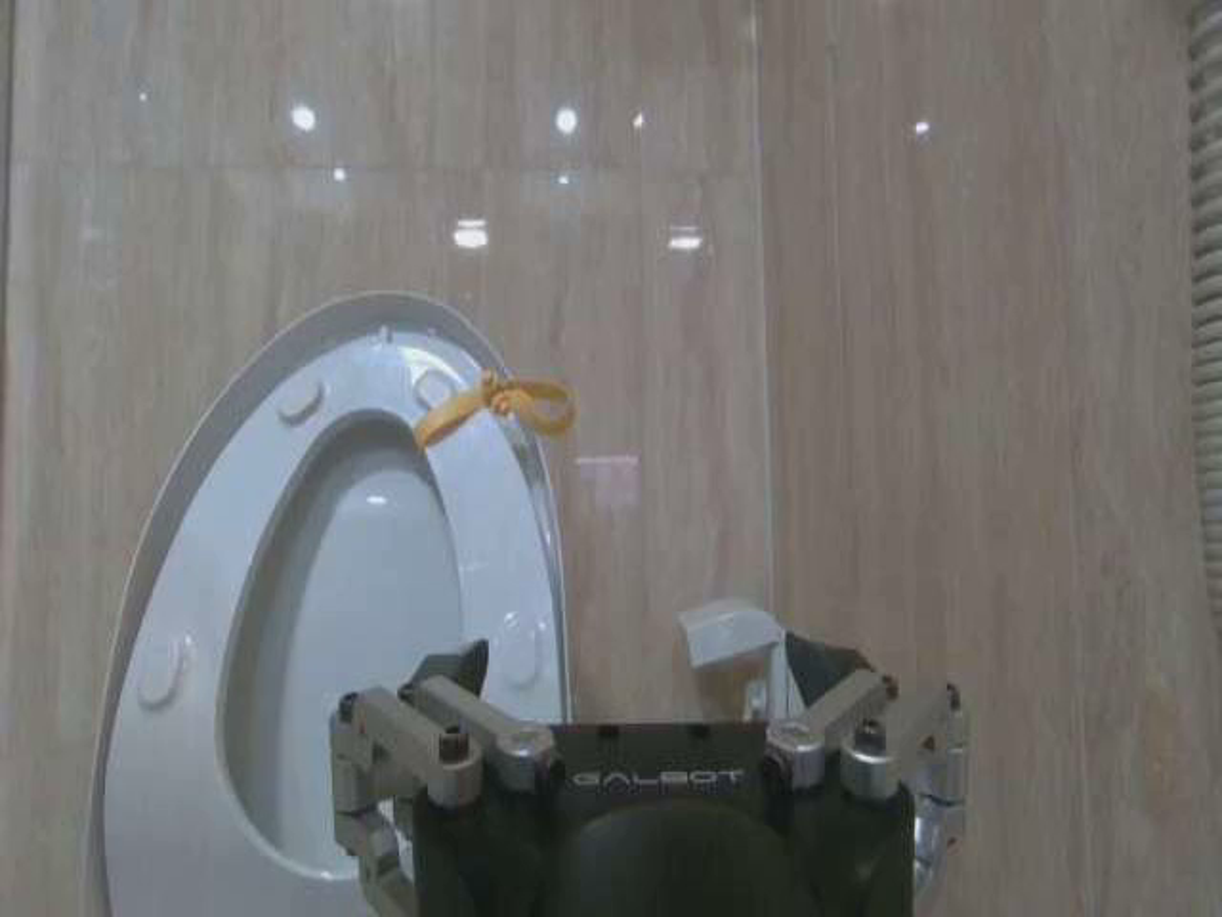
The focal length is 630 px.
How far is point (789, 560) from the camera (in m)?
0.855
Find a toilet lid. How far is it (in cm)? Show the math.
Location: (316, 554)
Endpoints: (125, 605), (560, 605)
Size in pixels = 560 - 125 = 435 px
Real size ≈ 38.8 cm
Depth = focal length * real size / size in pixels = 630 * 38.8 / 435 = 56.2 cm
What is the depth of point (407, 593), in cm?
58.2
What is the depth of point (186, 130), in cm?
89.8
